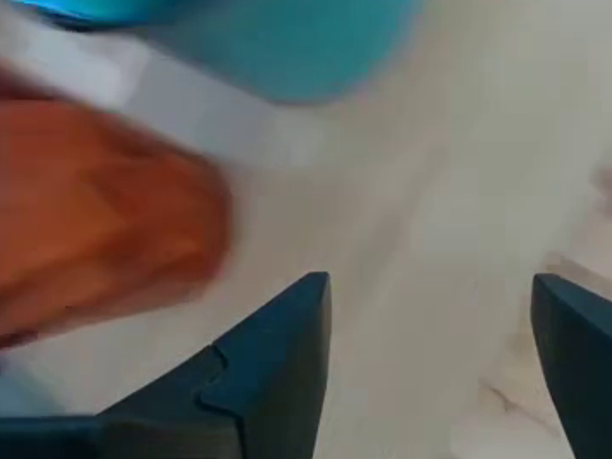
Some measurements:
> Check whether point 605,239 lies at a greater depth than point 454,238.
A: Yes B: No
A
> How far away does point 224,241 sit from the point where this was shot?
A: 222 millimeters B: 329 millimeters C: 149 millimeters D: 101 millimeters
A
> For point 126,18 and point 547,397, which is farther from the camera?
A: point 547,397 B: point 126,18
A
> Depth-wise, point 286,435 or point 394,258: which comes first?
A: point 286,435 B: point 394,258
A
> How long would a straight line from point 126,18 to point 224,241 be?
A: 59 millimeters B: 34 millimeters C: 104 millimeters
C
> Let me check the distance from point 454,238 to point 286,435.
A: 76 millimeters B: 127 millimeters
B
